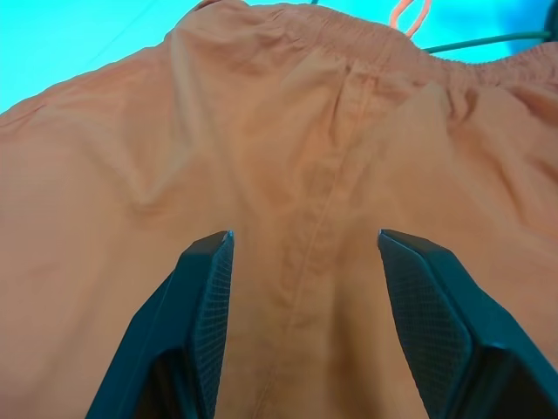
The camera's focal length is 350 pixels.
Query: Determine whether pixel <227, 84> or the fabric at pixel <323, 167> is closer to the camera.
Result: That would be the fabric at pixel <323, 167>.
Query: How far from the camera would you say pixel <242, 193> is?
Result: The depth is 16.8 centimeters.
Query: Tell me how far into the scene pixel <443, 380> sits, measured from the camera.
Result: It's roughly 6.7 centimeters from the lens.
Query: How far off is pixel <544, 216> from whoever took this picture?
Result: About 15.8 centimeters from the camera.
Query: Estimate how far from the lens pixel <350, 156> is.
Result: It's about 17.6 centimeters away.
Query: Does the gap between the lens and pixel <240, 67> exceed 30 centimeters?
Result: No.
